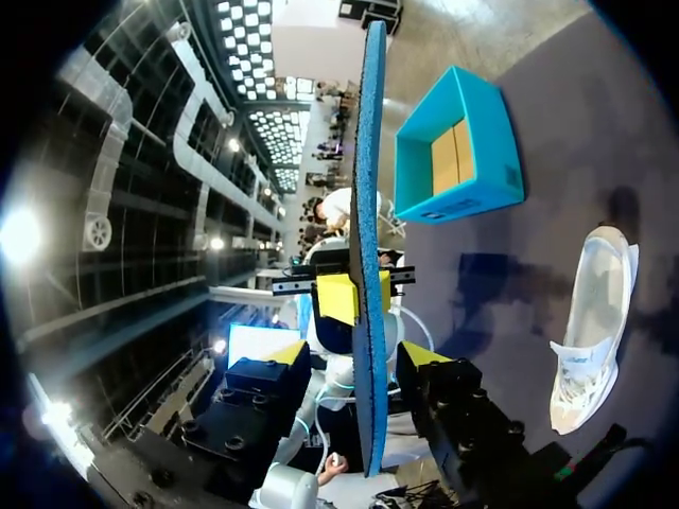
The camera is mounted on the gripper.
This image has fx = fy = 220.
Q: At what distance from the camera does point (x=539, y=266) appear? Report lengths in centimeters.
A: 29.7 centimeters
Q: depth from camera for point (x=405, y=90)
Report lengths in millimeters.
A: 2691 millimeters
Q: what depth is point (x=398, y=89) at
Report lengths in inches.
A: 117.2 inches
